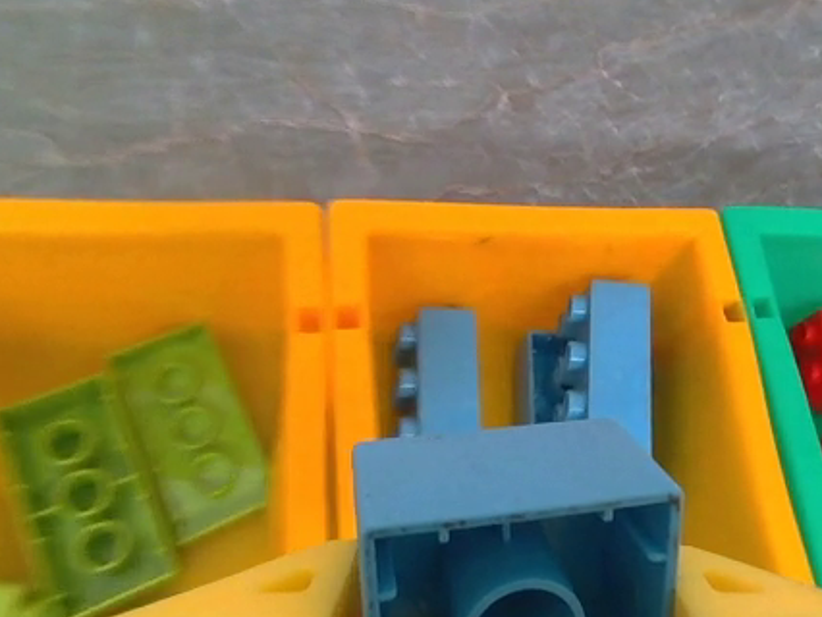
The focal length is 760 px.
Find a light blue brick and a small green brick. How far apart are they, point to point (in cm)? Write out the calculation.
Light blue brick: pixel (518, 544), depth ≈ 7.8 cm
Small green brick: pixel (188, 415), depth ≈ 23.2 cm
Gap across the image ≈ 9.8 cm
Depth gap = 23.2 - 7.8 = 15.4 cm
Straight-line distance = sqrt(gap across the image^2 + depth gap^2) = sqrt(9.8^2 + 15.4^2) = 18.3 cm
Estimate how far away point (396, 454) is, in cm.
8.7
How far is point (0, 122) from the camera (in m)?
0.27
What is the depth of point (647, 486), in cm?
7.6
